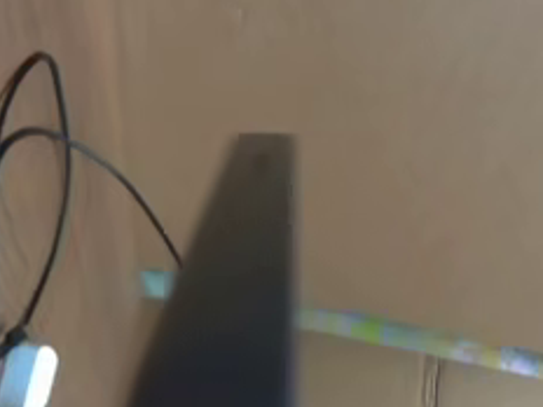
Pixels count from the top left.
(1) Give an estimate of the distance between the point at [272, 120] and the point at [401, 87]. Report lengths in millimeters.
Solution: ~138 mm.
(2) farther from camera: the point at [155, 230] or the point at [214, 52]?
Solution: The point at [155, 230].
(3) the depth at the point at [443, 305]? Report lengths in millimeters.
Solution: ~1016 mm.
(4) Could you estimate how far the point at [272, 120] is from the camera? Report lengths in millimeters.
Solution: ~794 mm.
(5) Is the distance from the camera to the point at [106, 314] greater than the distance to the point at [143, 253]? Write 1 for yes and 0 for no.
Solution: 0
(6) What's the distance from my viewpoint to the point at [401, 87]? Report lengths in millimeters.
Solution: ~731 mm.
